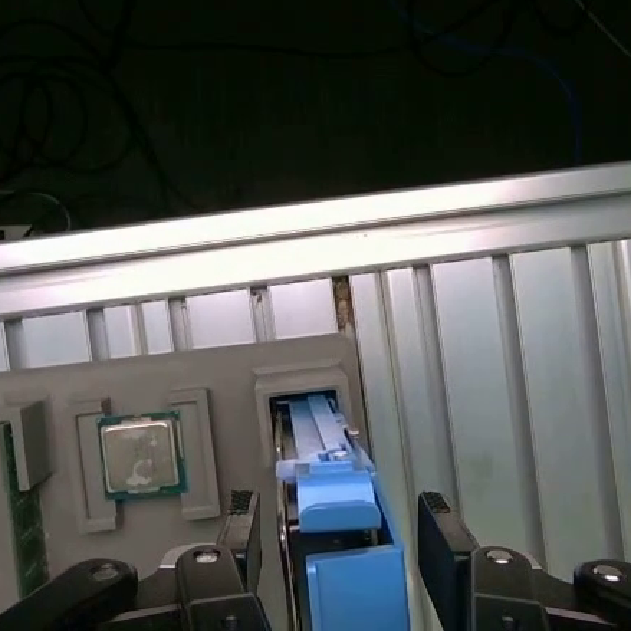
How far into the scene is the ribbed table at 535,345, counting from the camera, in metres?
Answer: Around 0.281 metres.
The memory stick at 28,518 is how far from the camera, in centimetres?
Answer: 25.0 centimetres.
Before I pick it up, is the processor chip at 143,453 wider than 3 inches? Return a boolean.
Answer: false
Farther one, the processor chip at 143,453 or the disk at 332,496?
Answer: It would be the processor chip.
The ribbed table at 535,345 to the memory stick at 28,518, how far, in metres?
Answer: 0.250 metres
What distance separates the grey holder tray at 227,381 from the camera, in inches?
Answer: Maybe 10.4 inches.
